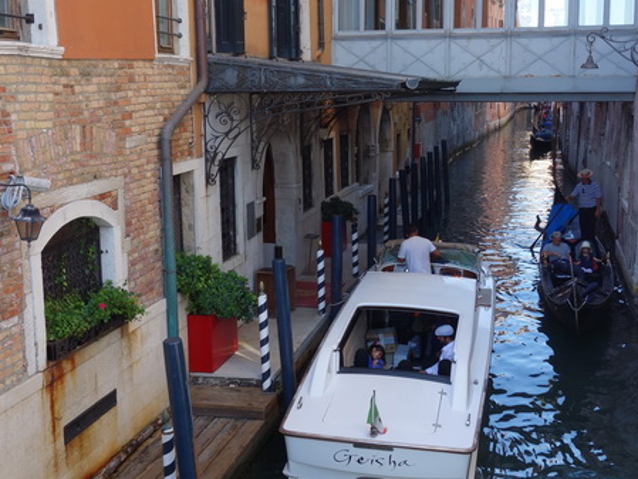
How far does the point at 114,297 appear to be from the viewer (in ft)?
21.4

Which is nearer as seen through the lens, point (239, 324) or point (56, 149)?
point (56, 149)

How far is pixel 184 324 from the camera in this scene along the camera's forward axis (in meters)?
8.14

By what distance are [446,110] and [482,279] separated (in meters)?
20.5

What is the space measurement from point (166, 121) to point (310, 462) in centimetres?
325

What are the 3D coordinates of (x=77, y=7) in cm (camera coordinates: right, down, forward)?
(-177, -169, 602)

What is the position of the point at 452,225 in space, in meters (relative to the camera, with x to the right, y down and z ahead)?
(3.14, -0.34, 19.50)

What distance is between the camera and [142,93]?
7046 mm

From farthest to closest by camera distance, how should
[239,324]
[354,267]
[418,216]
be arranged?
[418,216] > [354,267] > [239,324]

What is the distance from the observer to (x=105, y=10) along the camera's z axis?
6.41 metres

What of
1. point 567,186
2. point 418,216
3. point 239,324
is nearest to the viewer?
point 239,324

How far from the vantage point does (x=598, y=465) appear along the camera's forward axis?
24.9 ft

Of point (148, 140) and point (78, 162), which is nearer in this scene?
point (78, 162)

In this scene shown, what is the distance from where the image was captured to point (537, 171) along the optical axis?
29.1 meters

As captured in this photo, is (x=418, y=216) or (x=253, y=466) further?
(x=418, y=216)

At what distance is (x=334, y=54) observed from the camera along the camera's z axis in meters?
13.5

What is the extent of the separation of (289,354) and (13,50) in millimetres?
4002

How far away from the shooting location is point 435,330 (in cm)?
800

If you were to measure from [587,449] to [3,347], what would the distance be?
5428 millimetres

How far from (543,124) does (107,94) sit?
3260cm

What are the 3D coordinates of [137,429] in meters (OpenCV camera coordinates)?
(-1.57, 1.64, 7.18)

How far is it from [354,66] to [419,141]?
11.2 m

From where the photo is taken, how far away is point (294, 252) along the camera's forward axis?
39.7ft
